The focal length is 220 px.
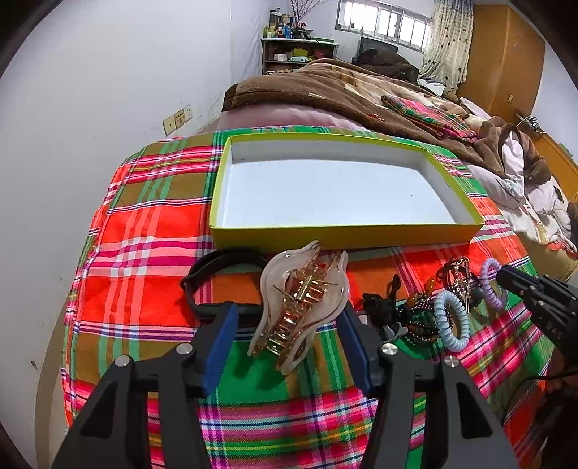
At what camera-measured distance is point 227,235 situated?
6.14 inches

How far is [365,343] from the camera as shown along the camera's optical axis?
0.080 metres

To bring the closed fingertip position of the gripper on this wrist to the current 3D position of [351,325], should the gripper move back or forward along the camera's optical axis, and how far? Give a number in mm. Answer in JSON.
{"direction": "back", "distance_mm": 39}

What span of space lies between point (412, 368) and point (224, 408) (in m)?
0.110

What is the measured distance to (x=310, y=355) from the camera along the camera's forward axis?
0.435 feet

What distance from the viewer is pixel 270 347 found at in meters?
0.112

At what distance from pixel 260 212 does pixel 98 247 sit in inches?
6.85

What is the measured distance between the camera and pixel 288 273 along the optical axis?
12.3cm

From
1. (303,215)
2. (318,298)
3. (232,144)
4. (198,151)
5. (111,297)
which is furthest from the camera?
(198,151)

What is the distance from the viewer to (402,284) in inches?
6.52

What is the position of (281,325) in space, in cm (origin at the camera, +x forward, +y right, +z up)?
(11.3, -0.2, -4.1)

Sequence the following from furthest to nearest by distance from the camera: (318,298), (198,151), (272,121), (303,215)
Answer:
(272,121) → (198,151) → (303,215) → (318,298)

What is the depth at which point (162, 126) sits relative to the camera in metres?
0.868

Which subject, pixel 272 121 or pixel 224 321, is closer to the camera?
pixel 224 321

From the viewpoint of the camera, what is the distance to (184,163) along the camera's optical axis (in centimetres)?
25.1

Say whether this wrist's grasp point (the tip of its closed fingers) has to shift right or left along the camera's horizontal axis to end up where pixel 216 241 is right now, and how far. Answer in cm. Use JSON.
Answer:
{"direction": "left", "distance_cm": 5.1}

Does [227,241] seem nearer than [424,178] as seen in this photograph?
Yes

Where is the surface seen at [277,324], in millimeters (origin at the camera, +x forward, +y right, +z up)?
(113, -4, -40)

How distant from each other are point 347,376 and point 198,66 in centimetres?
150.0

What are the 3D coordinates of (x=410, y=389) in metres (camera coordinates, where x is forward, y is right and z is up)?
(0.052, 0.040, -0.045)

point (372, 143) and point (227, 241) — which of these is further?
point (372, 143)

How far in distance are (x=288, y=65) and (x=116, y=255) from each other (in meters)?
2.393

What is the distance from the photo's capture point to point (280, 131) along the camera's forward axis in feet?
0.994

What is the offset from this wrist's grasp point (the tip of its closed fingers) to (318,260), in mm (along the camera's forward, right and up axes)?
(45, 27, 25)

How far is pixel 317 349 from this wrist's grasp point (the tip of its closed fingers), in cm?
3.8

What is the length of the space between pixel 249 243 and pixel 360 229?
85 millimetres

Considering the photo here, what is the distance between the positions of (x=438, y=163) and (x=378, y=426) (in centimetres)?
32.0
